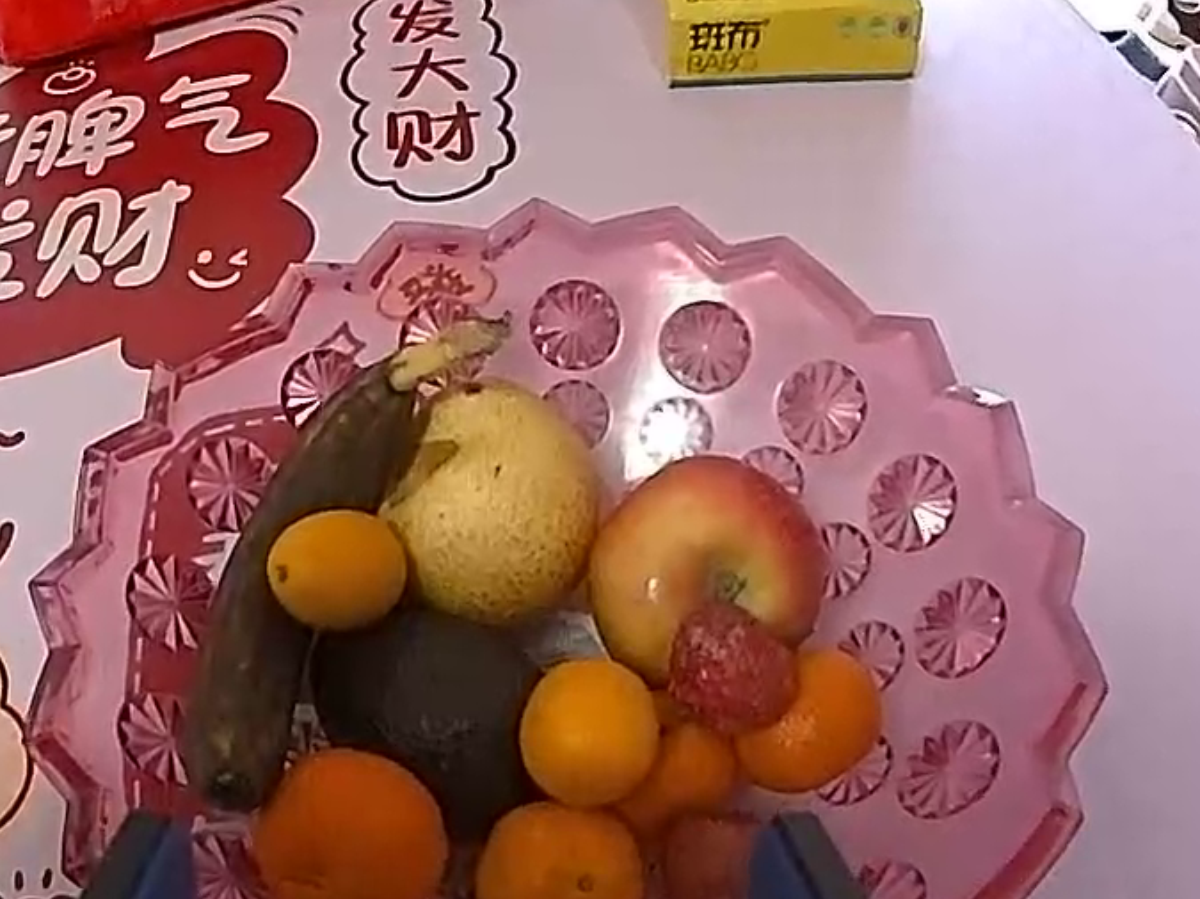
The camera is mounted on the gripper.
If a robot misplaced the red apple onto the dark avocado's location, which direction in the image fixes it, left or right?
Answer: Right.
Scanning the photo from top to bottom, do you reach the dark overripe banana after the yellow pear?
Answer: Yes.
Going to the dark overripe banana after the yellow pear, would the gripper head left or right?
Answer: Left.
To line the red apple up vertically with the dark avocado in the picture, must the red apple slide to the left?
Answer: Yes.
Along the image's horizontal, which way should someone push the yellow pear to move it toward the dark overripe banana, right or left?
Answer: Left.
